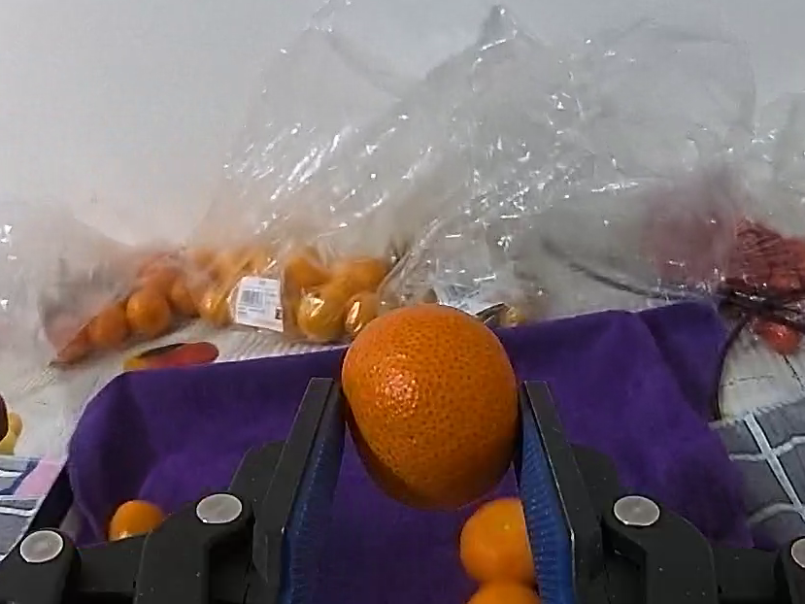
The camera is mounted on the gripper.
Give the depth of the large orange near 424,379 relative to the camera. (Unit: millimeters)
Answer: approx. 103 millimeters
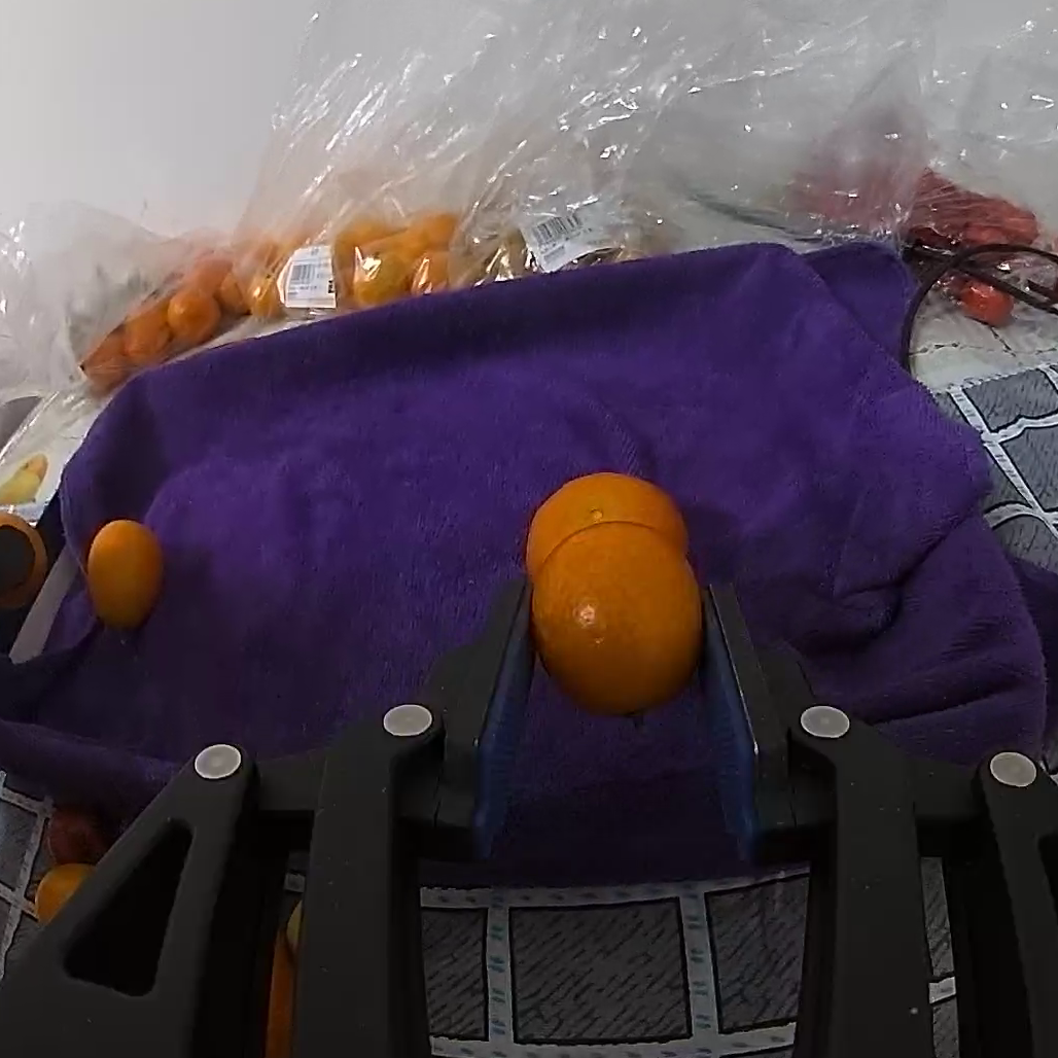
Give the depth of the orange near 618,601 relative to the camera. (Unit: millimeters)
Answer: approx. 101 millimeters
